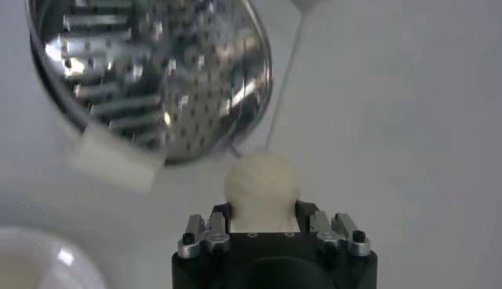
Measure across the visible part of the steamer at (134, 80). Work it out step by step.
Physical size: about 28.4 cm
Endpoints: (45, 80), (271, 80)
Size in pixels = 271 - 45 = 226 px
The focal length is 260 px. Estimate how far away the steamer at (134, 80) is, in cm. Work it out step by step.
Distance from the camera = focal length * physical size / size in pixels = 260 * 28.4 / 226 = 32.7 cm
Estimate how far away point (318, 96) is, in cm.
60.5
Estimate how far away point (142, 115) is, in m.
0.343
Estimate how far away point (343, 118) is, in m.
0.515
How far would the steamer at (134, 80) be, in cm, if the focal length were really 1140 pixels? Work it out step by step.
Distance from the camera = focal length * physical size / size in pixels = 1140 * 28.4 / 226 = 143.3 cm
